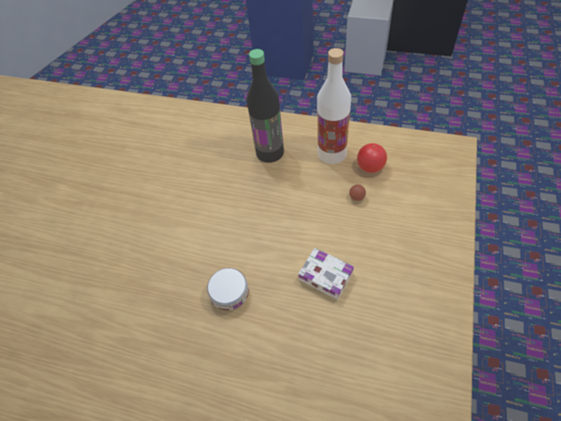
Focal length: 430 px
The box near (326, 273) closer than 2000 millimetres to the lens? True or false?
true
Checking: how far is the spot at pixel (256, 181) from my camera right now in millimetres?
That's 1082 millimetres.
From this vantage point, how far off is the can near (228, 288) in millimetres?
880 millimetres from the camera.
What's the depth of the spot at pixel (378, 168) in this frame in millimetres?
That's 1031 millimetres.
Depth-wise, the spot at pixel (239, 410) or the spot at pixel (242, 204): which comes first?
Looks like the spot at pixel (239, 410).
